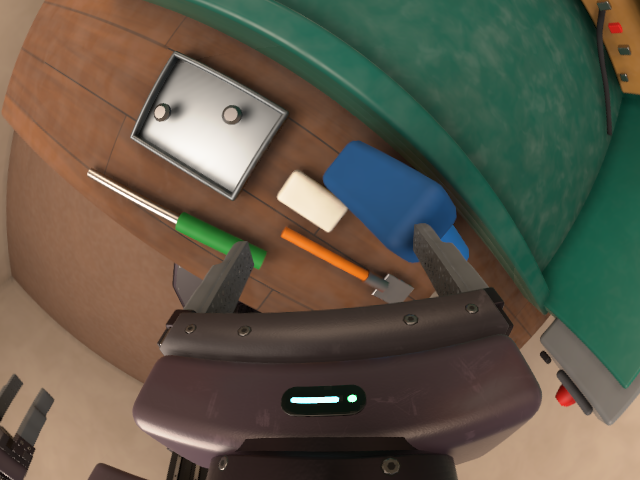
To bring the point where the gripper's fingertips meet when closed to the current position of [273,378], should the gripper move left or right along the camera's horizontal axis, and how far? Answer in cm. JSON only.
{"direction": "left", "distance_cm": 1.9}

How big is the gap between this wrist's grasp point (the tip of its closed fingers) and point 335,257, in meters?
0.186

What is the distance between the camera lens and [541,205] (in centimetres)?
32.0

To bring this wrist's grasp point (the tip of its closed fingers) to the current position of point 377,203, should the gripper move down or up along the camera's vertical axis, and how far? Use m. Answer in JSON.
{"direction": "up", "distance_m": 0.031}

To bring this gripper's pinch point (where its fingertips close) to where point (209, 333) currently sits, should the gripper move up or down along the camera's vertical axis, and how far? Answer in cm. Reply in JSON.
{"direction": "down", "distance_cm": 2.6}

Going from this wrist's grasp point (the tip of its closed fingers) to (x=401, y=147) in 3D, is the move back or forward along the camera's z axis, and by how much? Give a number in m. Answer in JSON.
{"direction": "forward", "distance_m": 0.102}

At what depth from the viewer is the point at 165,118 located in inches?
9.29

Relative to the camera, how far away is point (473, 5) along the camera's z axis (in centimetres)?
18.6

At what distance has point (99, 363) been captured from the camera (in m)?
1.416

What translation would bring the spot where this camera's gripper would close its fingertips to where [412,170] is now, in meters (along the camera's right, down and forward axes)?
(0.061, -0.055, 0.007)

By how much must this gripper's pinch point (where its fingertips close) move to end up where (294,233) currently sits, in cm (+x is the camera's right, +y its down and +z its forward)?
(-4.2, -1.2, 16.7)

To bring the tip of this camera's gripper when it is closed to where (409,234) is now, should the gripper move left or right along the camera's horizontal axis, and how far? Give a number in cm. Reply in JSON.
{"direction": "right", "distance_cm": 5.2}

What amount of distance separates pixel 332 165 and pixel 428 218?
0.389 ft

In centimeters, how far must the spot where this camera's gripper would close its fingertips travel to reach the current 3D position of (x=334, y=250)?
19.7

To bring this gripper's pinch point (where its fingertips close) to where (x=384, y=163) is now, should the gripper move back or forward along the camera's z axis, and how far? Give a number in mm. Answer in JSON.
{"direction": "forward", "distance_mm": 25}

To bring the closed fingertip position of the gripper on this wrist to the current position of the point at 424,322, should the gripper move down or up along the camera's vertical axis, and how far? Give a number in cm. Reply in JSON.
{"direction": "down", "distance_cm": 2.0}

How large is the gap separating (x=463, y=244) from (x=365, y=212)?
0.148 m

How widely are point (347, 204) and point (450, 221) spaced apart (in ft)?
0.283

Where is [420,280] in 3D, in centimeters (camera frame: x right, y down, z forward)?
(17.2, 6.9, 39.8)

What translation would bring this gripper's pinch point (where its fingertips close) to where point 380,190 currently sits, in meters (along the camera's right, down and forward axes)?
(0.038, -0.041, 0.018)
